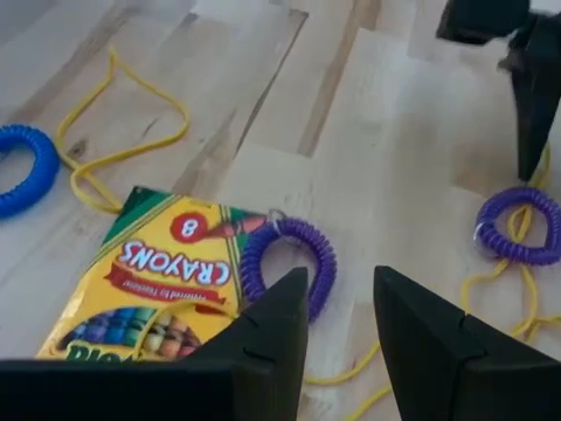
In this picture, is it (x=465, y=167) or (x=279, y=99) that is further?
(x=279, y=99)

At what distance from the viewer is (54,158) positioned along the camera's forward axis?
211 millimetres

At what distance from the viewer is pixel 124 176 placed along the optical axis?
215 millimetres

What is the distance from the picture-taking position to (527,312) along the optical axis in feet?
0.613

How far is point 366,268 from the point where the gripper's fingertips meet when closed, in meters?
0.091

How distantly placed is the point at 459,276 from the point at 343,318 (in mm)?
70

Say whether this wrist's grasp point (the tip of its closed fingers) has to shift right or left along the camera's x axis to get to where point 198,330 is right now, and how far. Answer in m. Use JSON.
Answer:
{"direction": "left", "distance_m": 0.053}

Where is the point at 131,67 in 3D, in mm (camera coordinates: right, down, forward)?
(-100, -97, 264)

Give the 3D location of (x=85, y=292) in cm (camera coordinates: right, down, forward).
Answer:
(-8.3, 3.5, 16.7)

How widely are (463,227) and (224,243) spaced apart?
0.446ft

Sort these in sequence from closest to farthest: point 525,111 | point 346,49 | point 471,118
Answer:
point 525,111, point 471,118, point 346,49

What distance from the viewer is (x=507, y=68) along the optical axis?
22.4cm

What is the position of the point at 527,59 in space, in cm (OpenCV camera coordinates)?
(13.7, -8.4, 20.0)

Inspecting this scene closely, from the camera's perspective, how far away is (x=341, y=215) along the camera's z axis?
211mm

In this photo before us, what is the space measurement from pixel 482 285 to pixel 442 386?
152 mm

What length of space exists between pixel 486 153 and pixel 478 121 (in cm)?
3.2

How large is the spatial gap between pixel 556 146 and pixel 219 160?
0.236 metres

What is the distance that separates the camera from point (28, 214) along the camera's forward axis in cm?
19.8

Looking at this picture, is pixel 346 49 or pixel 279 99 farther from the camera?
pixel 346 49

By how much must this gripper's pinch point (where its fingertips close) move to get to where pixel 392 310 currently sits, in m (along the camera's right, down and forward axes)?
(0.008, 0.003, -0.021)

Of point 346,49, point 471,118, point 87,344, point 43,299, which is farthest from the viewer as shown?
point 346,49

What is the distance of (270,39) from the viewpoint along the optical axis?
294mm

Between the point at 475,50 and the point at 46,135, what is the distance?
32.5cm

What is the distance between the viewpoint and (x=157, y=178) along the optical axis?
0.216 m

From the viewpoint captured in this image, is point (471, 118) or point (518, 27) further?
point (471, 118)

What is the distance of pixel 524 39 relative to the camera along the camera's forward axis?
0.203 meters

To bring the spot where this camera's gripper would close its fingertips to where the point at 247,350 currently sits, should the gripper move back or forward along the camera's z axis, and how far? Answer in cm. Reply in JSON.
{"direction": "back", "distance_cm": 4.8}
